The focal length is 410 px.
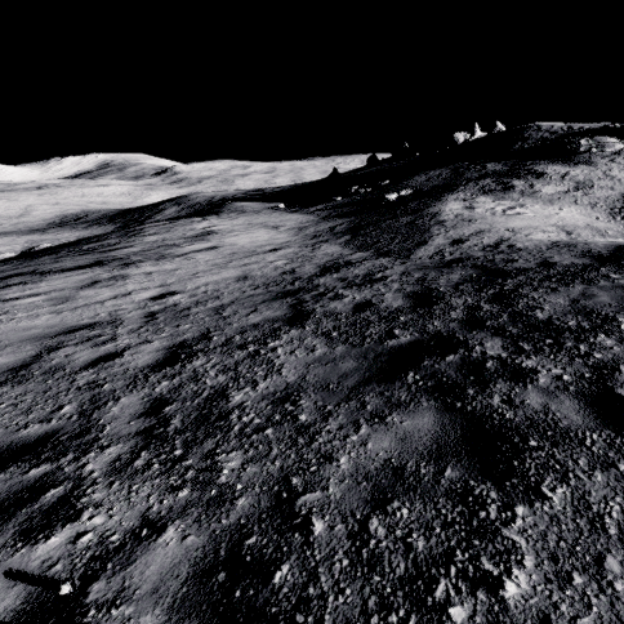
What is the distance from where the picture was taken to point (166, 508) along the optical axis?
9.34ft

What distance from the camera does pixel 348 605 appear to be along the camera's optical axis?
2.05 meters

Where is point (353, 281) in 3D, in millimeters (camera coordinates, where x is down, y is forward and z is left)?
(-665, 9007, -888)

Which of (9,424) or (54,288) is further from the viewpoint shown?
(54,288)

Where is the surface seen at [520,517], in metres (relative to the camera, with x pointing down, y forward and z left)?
(1.19, 2.46, -1.20)

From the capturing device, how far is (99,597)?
224 cm

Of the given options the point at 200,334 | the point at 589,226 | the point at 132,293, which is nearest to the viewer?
the point at 200,334

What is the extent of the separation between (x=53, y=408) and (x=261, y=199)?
52890 millimetres

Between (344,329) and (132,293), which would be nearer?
(344,329)

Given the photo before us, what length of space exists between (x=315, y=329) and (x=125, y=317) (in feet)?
13.2

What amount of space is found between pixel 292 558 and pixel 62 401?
3517 millimetres

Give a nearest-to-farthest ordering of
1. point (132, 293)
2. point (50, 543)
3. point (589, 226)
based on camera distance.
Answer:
point (50, 543) < point (132, 293) < point (589, 226)

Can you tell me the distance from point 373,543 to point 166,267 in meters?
11.4

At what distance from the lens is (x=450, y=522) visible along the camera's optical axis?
8.11 feet

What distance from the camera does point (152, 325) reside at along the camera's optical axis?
23.8 ft

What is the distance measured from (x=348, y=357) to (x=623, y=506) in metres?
2.97

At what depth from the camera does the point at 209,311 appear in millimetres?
7840

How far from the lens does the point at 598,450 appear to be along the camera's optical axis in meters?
2.94

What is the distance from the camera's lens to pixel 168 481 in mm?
3119

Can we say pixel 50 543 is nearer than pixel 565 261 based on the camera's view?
Yes

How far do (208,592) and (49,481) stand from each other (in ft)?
6.02

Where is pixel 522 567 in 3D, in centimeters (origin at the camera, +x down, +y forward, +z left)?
(129, 215, -106)

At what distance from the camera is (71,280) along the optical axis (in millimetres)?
10936
